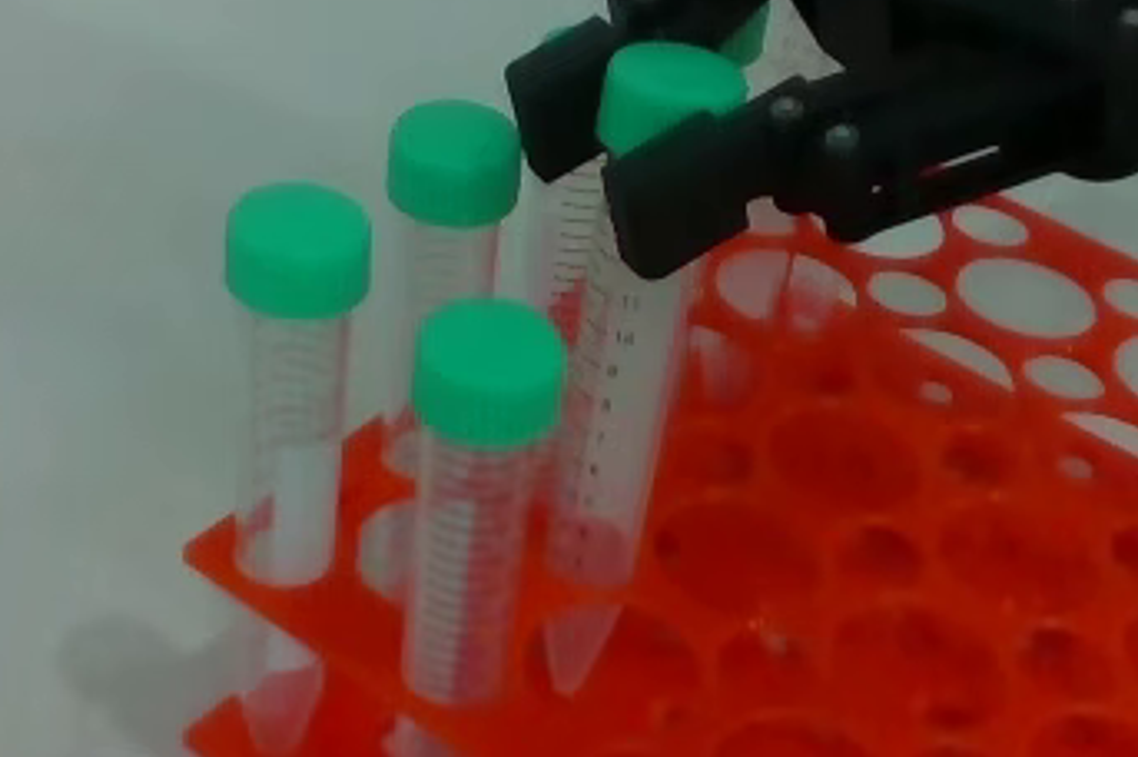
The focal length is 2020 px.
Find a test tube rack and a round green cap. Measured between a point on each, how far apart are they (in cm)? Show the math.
Test tube rack: pixel (1043, 609), depth: about 35.7 cm
Round green cap: pixel (296, 237), depth: about 27.2 cm
Difference in the image plane: about 13.3 cm
Depth difference = 35.7 - 27.2 = 8.5 cm
Distance = sqrt(difference in the image plane^2 + depth difference^2) = sqrt(13.3^2 + 8.5^2) = 15.8 cm
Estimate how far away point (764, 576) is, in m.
0.348
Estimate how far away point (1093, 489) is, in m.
0.383
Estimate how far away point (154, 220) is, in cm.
47.4
